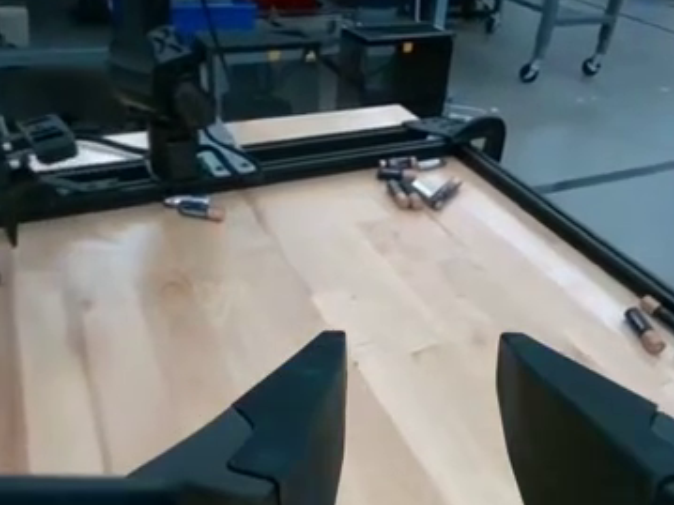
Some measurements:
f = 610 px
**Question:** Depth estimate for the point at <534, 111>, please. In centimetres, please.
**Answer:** The point at <534, 111> sits about 336.0 centimetres away.

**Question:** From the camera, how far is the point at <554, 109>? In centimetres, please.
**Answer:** The camera is 341.2 centimetres from the point at <554, 109>.

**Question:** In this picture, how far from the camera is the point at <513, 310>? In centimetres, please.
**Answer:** Around 55.7 centimetres.

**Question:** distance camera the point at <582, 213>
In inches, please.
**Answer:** 96.4 inches.

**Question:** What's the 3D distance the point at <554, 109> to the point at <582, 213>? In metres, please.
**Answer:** Somewhere around 1.192 metres.

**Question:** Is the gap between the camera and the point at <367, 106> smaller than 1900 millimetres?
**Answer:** No.

